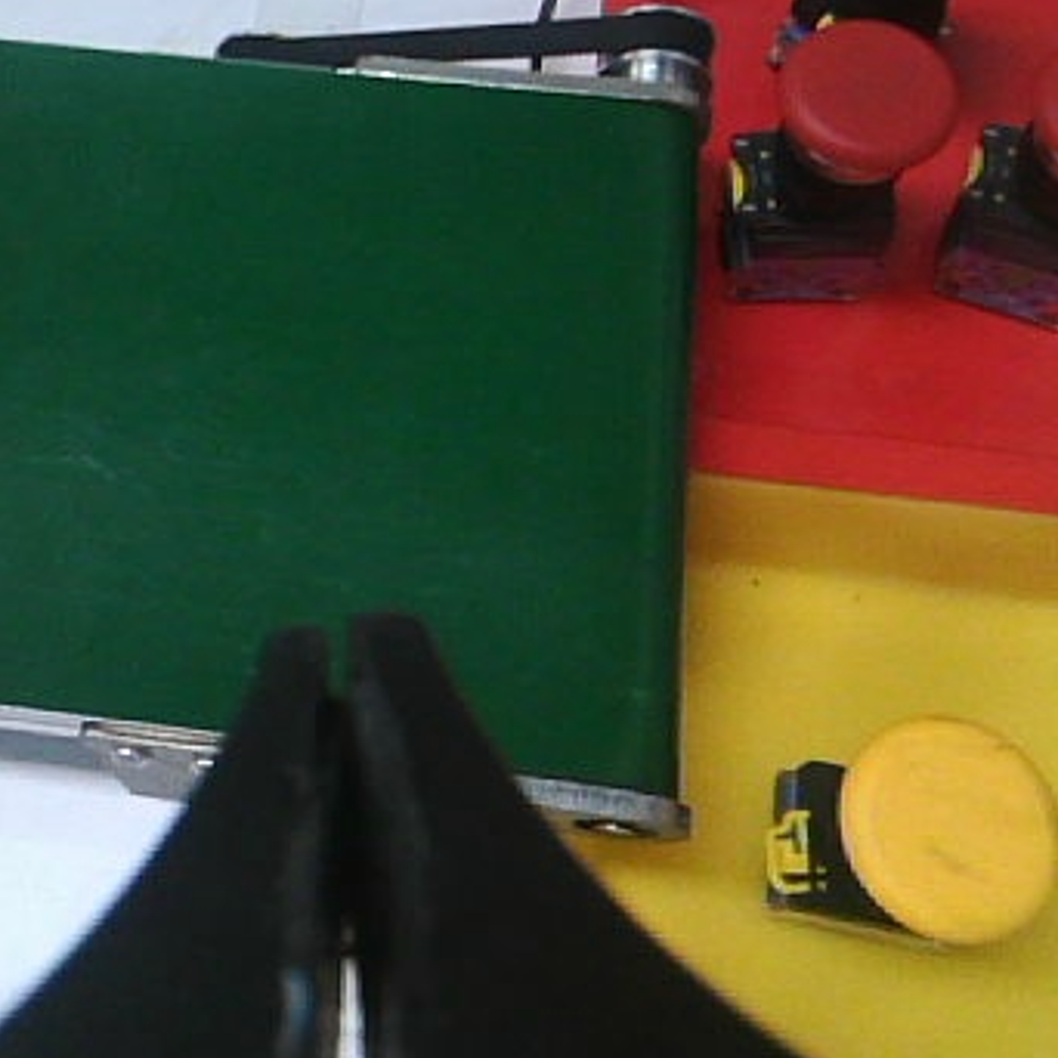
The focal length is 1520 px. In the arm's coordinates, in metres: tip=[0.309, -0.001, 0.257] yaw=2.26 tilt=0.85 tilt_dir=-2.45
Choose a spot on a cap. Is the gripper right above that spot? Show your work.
Cap: at (948, 812)
Going straight down, the gripper lands at: (380, 1012)
Error right in the image ≈ 0.099 m
Error up in the image ≈ 0.024 m
Image right, in the arm's axes = (cos(yaw), sin(yaw)) = (cos(2.26), sin(2.26)) = (-0.636, 0.772)
Image up, in the arm's axes = (-sin(yaw), cos(yaw)) = (-0.772, -0.636)
Move = error right × image right + error up × image up = 0.099 × (-0.636, 0.772) + 0.024 × (-0.772, -0.636) = (-0.081, 0.061) m
New position = tip + move = (0.309, -0.001) + (-0.081, 0.061) = (0.228, 0.060) m
Length of the move = √((-0.081)² + 0.061²) = 0.101 m
Lined up (within 0.02 m)? 0.101 ≥ 0.02, so no
